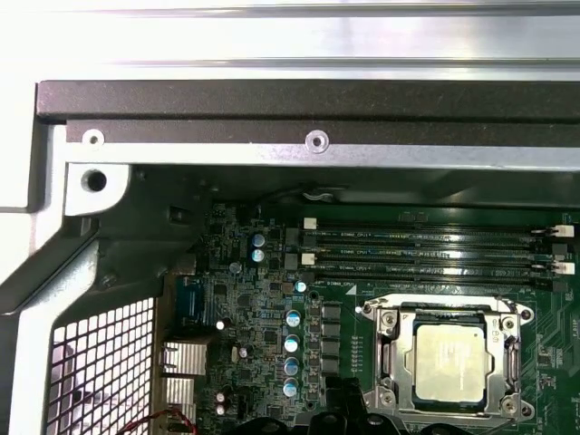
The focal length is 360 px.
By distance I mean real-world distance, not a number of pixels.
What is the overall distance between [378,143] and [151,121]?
0.163 feet

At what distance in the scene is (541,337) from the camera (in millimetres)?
211

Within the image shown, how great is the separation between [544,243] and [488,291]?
0.040m

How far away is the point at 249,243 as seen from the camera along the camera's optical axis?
225 mm

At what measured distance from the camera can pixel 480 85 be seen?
0.242 feet

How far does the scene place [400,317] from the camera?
208 mm

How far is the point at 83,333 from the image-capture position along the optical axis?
0.439ft

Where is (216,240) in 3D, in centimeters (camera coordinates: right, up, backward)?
(-4.7, -1.2, -22.7)

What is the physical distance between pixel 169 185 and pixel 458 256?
0.170m

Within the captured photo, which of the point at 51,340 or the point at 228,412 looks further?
the point at 228,412

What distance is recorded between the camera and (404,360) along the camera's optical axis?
0.208 m

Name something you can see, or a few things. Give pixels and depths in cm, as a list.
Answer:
- pale silvery square cpu [450, 363]: 20.5 cm
- small round capacitors [292, 343]: 21.1 cm

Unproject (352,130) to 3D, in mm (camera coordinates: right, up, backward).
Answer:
(13, 19, -76)

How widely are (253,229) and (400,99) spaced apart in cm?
16.0

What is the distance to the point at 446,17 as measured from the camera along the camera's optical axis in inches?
9.65

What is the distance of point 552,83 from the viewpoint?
73mm

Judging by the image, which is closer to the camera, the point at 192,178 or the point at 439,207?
the point at 192,178

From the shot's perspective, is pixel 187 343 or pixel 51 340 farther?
pixel 187 343
